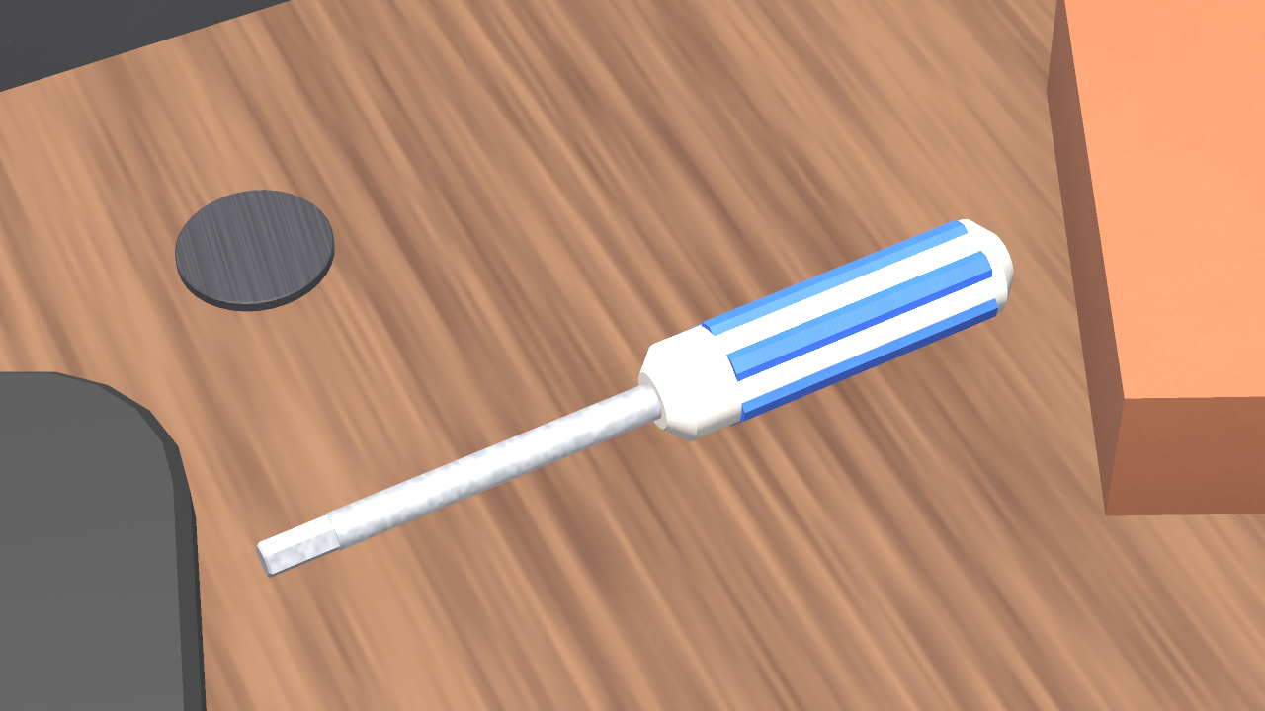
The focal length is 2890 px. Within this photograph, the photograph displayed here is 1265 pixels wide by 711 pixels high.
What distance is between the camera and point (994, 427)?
0.402 meters

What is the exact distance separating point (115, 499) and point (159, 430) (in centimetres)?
1.4

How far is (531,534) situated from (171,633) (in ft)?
0.169

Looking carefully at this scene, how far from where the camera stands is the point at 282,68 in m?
0.455

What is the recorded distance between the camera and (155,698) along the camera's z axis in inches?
14.27

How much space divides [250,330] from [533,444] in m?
0.053

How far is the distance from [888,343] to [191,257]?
0.341 feet

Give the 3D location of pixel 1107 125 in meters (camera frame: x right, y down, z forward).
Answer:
(0.067, -0.032, 0.407)

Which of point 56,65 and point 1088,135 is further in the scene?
point 56,65

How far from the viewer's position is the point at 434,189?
43.6 cm

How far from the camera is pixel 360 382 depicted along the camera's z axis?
0.410 metres

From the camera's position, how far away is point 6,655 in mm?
367

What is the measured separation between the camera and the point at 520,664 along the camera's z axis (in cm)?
37.7

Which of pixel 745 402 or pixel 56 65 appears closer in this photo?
pixel 745 402

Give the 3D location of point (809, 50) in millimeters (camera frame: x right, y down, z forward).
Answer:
(28, -48, 455)

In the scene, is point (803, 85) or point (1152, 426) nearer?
point (1152, 426)

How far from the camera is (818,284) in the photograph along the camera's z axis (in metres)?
0.400
